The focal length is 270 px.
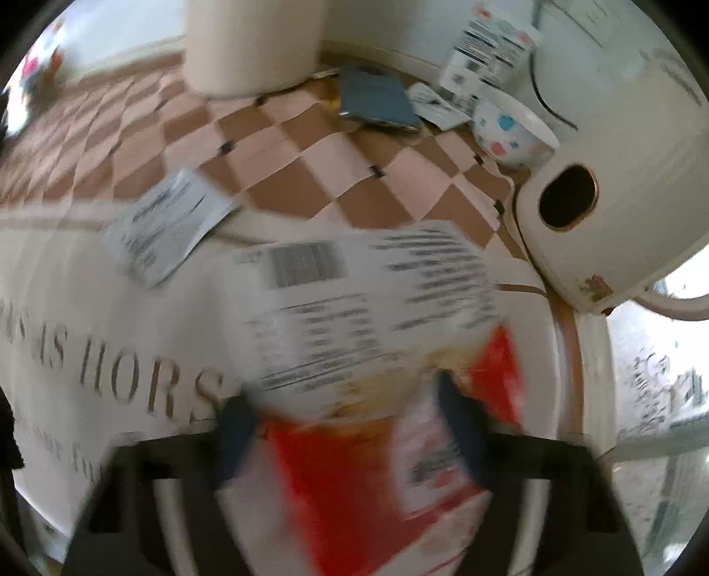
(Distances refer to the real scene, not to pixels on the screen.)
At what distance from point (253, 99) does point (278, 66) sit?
4.4 cm

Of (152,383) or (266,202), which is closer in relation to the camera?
(152,383)

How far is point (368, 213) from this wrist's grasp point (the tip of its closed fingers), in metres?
0.110

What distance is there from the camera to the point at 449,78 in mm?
266

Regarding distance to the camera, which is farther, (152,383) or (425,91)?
(425,91)

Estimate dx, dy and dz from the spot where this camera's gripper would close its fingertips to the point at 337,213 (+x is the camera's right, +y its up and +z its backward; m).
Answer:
(-0.013, 0.092, -0.049)

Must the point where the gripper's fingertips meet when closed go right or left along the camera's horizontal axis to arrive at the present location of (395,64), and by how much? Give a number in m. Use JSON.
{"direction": "right", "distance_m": 0.061}

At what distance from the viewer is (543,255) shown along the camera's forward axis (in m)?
0.208

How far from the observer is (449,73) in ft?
0.849

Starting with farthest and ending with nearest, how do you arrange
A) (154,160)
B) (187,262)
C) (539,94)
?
(539,94)
(154,160)
(187,262)

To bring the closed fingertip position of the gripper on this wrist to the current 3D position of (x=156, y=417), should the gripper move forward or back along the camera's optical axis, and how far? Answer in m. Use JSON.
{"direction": "back", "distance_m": 0.028}

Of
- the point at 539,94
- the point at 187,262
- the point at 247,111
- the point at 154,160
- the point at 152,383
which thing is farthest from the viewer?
the point at 539,94

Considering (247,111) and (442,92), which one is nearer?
(247,111)

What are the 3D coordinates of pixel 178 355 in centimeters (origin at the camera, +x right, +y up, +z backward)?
(-8.9, -2.9, -11.7)

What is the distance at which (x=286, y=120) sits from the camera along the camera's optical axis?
20.7 centimetres

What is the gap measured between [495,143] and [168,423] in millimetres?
371

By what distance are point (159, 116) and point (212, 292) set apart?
234mm

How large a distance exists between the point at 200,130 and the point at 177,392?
8.57 inches

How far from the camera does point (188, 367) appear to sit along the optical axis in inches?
4.58

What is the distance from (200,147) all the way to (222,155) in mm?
27

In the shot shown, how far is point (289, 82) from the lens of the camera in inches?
8.45

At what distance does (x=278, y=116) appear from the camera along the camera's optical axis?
0.208 meters

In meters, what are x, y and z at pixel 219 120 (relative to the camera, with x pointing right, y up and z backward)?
(-0.126, 0.165, -0.195)

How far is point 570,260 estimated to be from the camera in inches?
7.18

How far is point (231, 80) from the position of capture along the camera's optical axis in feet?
0.624

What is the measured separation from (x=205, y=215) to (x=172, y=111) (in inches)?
7.11

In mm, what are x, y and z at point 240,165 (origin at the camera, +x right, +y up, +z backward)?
(-86, 100, -179)
